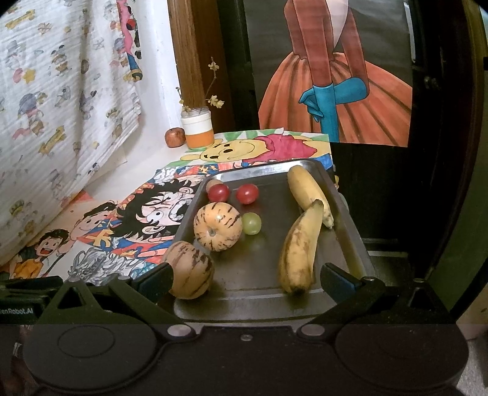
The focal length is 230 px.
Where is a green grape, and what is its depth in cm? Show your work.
Pixel: (252, 223)
Opposite edges: (250, 212), (253, 235)
Apparent span = sqrt((253 - 250)**2 + (235 - 212)**2) = 23 px
Actual span ~ 2.7 cm
Depth = focal length * actual span / apparent span = 230 * 2.7 / 23 = 27.0 cm
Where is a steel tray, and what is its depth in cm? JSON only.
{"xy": [259, 292], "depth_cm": 20.0}
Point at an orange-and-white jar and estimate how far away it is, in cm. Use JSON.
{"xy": [197, 129], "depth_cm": 57.5}
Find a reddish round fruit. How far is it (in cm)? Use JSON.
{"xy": [175, 137], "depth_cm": 64.0}
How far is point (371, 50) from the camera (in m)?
0.56
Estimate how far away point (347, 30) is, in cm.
54.6
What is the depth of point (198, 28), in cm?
52.5
